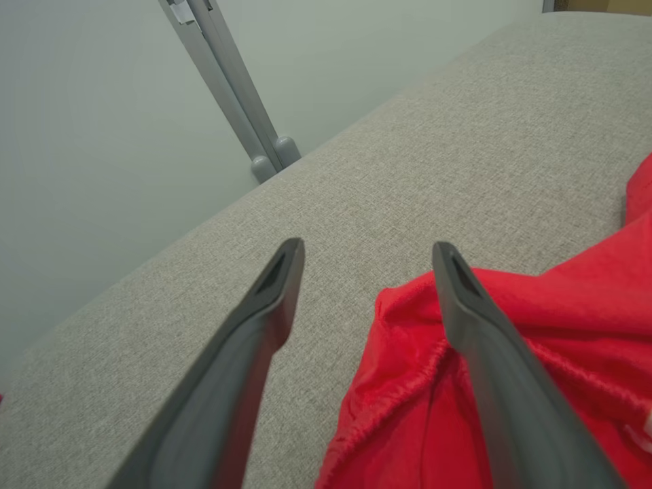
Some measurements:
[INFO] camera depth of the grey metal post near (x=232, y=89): 53 centimetres
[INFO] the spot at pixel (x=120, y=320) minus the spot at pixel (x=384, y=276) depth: 5 centimetres
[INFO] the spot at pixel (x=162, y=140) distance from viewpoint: 49 centimetres
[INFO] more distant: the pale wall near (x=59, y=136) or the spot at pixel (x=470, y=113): the pale wall near (x=59, y=136)
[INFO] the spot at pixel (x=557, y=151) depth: 22 centimetres
